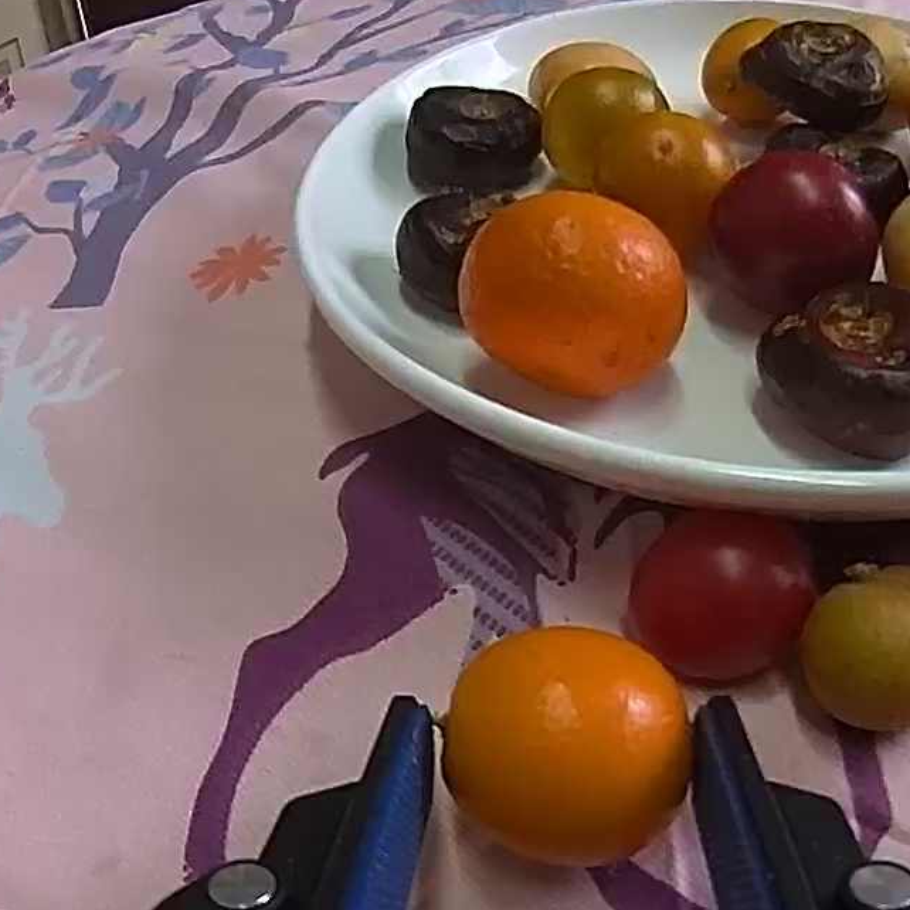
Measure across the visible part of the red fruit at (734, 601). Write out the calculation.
True span: about 3.1 cm
Opposite edges: (629, 583), (808, 614)
Span in pixels = sqrt((808 - 629)^2 + (614 - 583)^2) = 182 px
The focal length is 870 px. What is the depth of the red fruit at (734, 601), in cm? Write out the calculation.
Distance from the camera = focal length * true span / span in pixels = 870 * 3.1 / 182 = 14.8 cm
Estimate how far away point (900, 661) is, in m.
0.127
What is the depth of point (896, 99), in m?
0.235
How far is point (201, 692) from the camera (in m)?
0.158
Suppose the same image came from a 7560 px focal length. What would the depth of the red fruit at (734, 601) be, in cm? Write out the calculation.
Distance from the camera = focal length * true span / span in pixels = 7560 * 3.1 / 182 = 128.8 cm
